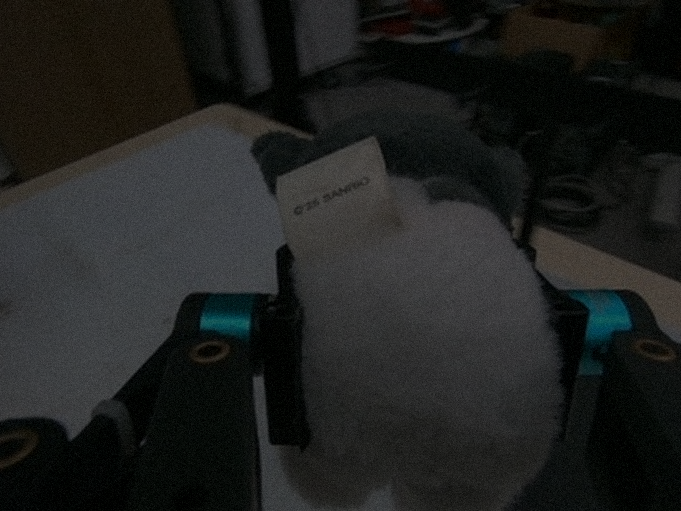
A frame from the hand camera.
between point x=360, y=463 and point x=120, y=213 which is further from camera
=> Point x=120, y=213.
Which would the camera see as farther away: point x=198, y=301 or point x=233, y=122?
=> Point x=233, y=122.
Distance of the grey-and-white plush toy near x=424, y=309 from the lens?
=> 2.8 inches.
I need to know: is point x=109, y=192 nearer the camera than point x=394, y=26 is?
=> Yes.
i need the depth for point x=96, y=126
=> 71.2 inches.
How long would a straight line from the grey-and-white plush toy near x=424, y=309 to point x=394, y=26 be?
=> 118.2 inches.
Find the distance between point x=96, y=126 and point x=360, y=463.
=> 80.6 inches.
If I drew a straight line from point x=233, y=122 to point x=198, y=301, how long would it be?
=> 26.8 inches.
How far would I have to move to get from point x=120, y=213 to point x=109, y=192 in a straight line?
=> 2.1 inches.
